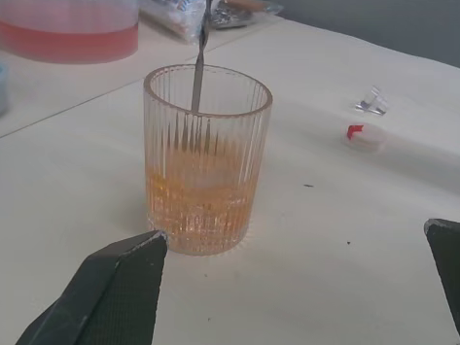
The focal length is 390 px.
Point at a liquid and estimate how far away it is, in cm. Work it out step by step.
Pixel: (198, 202)
Opposite edges: (148, 200), (251, 205)
Size in the image = sqrt((251 - 148)**2 + (205 - 200)**2) = 103 px
True size ~ 6.1 cm
Distance from the camera = focal length * true size / size in the image = 390 * 6.1 / 103 = 23.1 cm
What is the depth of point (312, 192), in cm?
30.7
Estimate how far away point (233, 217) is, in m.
0.228
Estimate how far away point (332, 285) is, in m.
0.234
